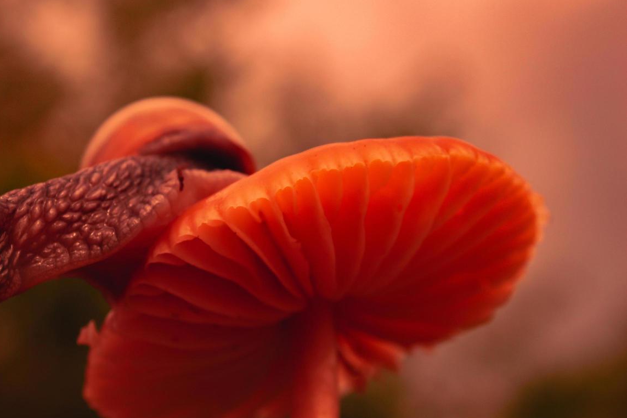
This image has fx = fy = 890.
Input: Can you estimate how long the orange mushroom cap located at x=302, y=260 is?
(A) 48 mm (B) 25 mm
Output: A
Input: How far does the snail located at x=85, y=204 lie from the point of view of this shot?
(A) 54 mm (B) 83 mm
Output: B
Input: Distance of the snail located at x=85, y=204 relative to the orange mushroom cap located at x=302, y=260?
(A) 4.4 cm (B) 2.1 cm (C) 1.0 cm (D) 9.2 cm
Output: B
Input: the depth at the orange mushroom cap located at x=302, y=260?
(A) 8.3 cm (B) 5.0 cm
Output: A
